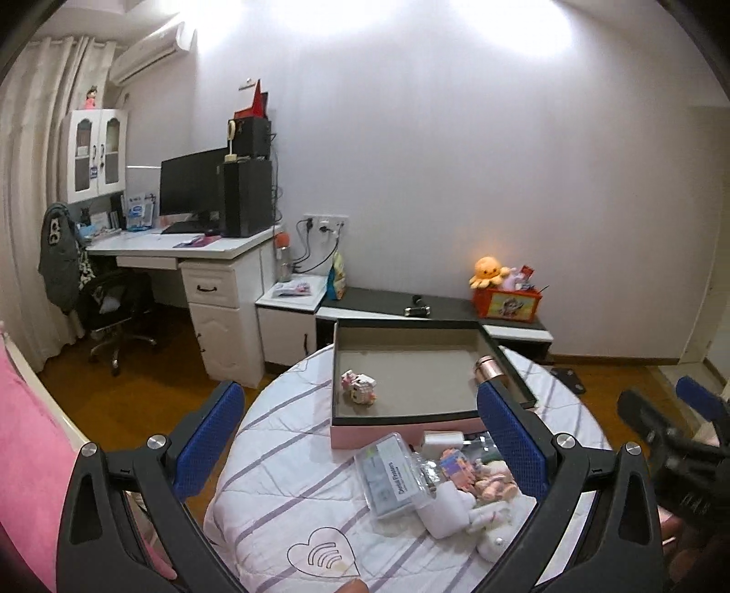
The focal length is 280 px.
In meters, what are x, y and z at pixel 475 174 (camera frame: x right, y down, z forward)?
(0.601, -0.644, 1.245)

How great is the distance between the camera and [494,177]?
123.3 cm

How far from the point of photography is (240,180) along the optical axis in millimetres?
1099

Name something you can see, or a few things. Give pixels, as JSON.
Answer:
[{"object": "clear case", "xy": [393, 478]}]

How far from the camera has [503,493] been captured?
0.687 feet

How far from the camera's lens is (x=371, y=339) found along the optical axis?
0.52 metres

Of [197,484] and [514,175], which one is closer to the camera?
[197,484]

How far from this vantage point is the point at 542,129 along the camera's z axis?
1061 millimetres

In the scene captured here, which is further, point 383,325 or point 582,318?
point 582,318

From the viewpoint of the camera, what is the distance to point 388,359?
48.5 centimetres

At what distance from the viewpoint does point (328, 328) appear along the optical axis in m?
1.29

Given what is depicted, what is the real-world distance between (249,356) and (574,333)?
1996mm

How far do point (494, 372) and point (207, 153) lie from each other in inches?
63.11

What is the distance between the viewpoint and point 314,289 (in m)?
1.42

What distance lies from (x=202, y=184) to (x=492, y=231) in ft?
5.25

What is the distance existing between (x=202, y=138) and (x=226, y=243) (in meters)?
0.87

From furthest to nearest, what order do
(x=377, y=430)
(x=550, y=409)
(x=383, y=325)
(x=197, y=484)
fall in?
(x=383, y=325)
(x=550, y=409)
(x=377, y=430)
(x=197, y=484)

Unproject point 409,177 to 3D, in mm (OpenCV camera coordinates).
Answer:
(259, -619, 1307)
